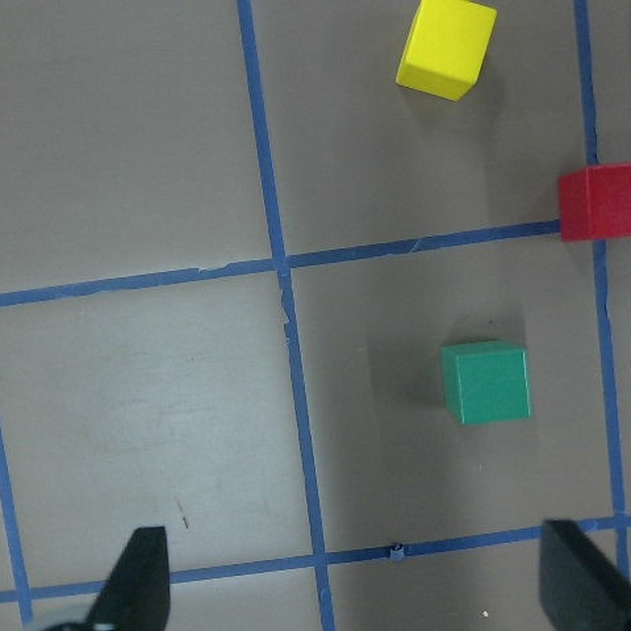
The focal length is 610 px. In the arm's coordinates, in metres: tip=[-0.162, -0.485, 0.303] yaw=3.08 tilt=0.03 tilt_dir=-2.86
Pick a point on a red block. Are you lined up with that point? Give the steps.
Red block: at (606, 200)
Going straight down, the gripper lands at: (307, 355)
Error right in the picture: about 0.198 m
Error up in the picture: about 0.109 m
Picture right, in the arm's axes = (cos(yaw), sin(yaw)) = (cos(3.08), sin(3.08)) = (-0.998, 0.062)
Picture up, in the arm's axes = (-sin(yaw), cos(yaw)) = (-0.062, -0.998)
Move = error right * picture right + error up * picture up = 0.198 * (-0.998, 0.062) + 0.109 * (-0.062, -0.998) = (-0.204, -0.097) m
New position = tip + move = (-0.162, -0.485) + (-0.204, -0.097) = (-0.366, -0.582) m
Length of the move = sqrt((-0.204)^2 + (-0.097)^2) = 0.226 m
Lined up (within 0.02 m)? 0.226 >= 0.02, so no
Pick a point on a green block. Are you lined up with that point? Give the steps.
Green block: at (487, 373)
Going straight down, the gripper lands at: (307, 355)
Error right in the picture: about 0.122 m
Error up in the picture: about -0.008 m
Picture right, in the arm's axes = (cos(yaw), sin(yaw)) = (cos(3.08), sin(3.08)) = (-0.998, 0.062)
Picture up, in the arm's axes = (-sin(yaw), cos(yaw)) = (-0.062, -0.998)
Move = error right * picture right + error up * picture up = 0.122 * (-0.998, 0.062) + (-0.008) * (-0.062, -0.998) = (-0.121, 0.016) m
New position = tip + move = (-0.162, -0.485) + (-0.121, 0.016) = (-0.283, -0.469) m
Length of the move = sqrt((-0.121)^2 + 0.016^2) = 0.122 m
Lined up (within 0.02 m)? 0.122 >= 0.02, so no
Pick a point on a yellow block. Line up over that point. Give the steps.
Yellow block: at (448, 38)
Going straight down, the gripper lands at: (307, 355)
Error right in the picture: about 0.091 m
Error up in the picture: about 0.214 m
Picture right, in the arm's axes = (cos(yaw), sin(yaw)) = (cos(3.08), sin(3.08)) = (-0.998, 0.062)
Picture up, in the arm's axes = (-sin(yaw), cos(yaw)) = (-0.062, -0.998)
Move = error right * picture right + error up * picture up = 0.091 * (-0.998, 0.062) + 0.214 * (-0.062, -0.998) = (-0.104, -0.208) m
New position = tip + move = (-0.162, -0.485) + (-0.104, -0.208) = (-0.266, -0.693) m
Length of the move = sqrt((-0.104)^2 + (-0.208)^2) = 0.233 m
Lined up to begin with (within 0.02 m)? 0.233 >= 0.02, so no
